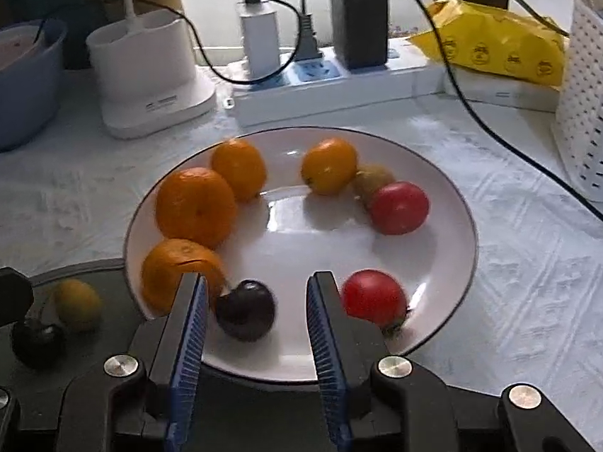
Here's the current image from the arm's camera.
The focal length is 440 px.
Do you have the yellow bag in sight?
yes

Give the pixel coordinates of a small kiwi.
(371, 180)

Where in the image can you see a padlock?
no padlock in view

I'm about to grab the dark cherry at (244, 308). How wide is it? Give it in mm.
~27 millimetres

Where in the image can you see the white plate?
(431, 273)

